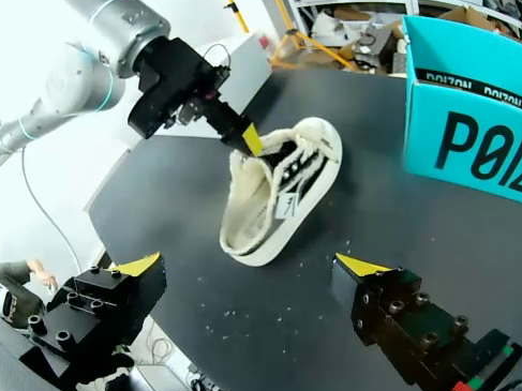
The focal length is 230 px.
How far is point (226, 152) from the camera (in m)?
0.482
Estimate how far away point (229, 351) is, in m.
0.238
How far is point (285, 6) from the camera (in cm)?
180.4
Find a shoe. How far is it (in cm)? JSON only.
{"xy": [276, 193], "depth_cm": 26.2}
